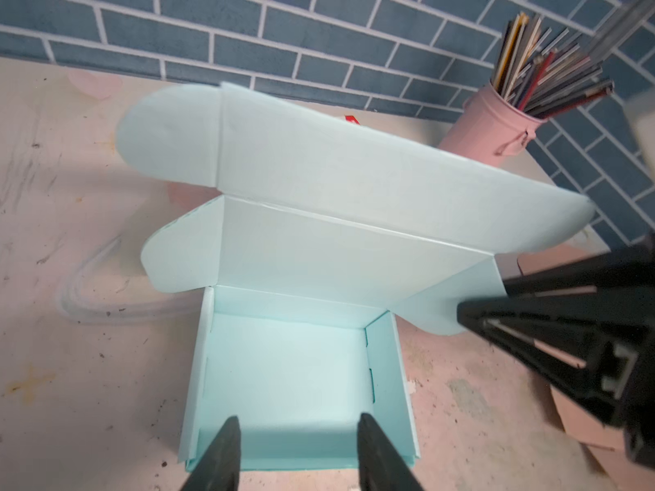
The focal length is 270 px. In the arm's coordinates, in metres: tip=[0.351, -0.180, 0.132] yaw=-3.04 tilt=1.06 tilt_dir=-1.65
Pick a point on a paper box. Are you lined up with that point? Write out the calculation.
Paper box: pixel (288, 383)
Where the gripper would land, going straight down: (238, 444)
Offset right in the image: about 0.035 m
Offset up in the image: about 0.040 m
Image right, in the arm's axes = (cos(yaw), sin(yaw)) = (cos(-3.04), sin(-3.04)) = (-0.995, -0.101)
Image up, in the arm's axes = (-sin(yaw), cos(yaw)) = (0.101, -0.995)
Move = offset right * image right + offset up * image up = 0.035 * (-0.995, -0.101) + 0.040 * (0.101, -0.995) = (-0.031, -0.043) m
Goal = tip + move = (0.351, -0.180) + (-0.031, -0.043) = (0.320, -0.223) m
Distance to move = sqrt((-0.031)^2 + (-0.043)^2) = 0.053 m
Lined up (within 0.02 m)? 0.053 >= 0.02, so no
